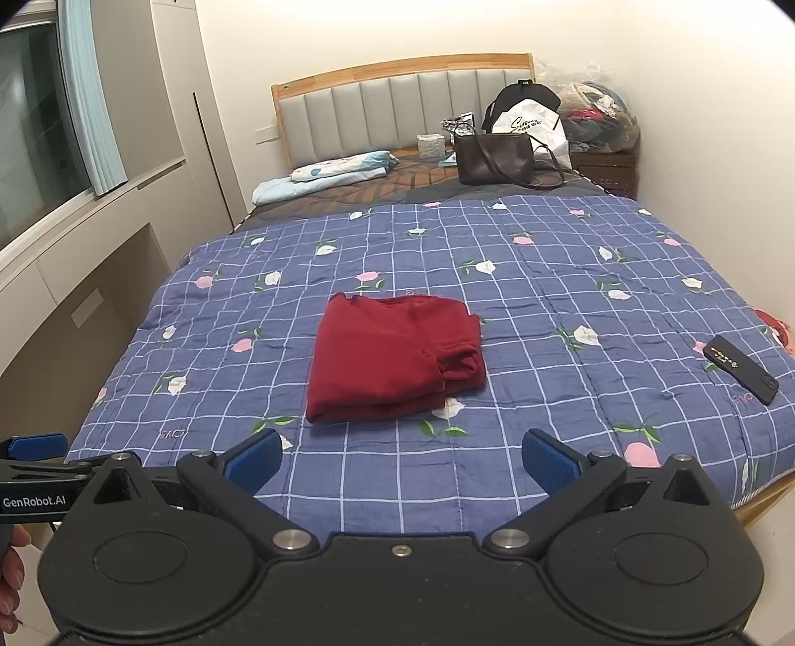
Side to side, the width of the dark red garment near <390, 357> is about 24.9 cm.
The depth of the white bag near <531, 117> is 142.3 cm.
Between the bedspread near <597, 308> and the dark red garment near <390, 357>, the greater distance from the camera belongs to the bedspread.
